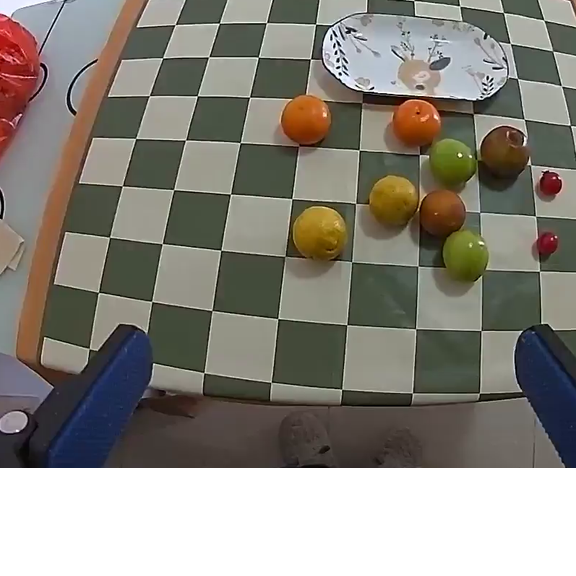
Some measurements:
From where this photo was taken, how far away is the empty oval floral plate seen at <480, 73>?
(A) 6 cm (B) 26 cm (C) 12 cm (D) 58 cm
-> (D)
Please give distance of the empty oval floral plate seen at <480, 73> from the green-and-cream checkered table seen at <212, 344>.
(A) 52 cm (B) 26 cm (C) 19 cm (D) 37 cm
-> (A)
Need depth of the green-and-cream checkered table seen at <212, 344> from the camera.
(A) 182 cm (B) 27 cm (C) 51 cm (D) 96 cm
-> (C)
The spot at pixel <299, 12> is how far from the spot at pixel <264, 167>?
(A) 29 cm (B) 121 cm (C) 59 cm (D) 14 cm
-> (A)
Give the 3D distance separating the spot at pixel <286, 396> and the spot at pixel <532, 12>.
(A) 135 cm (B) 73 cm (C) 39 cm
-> (B)
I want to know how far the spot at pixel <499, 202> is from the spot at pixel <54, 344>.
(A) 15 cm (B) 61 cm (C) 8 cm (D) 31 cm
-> (B)
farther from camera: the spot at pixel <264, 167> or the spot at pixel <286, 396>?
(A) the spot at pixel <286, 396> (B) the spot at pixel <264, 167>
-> (B)
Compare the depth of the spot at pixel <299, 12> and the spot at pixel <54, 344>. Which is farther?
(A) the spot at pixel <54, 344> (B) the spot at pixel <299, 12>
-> (B)
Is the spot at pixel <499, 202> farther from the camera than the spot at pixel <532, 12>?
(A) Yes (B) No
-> (B)
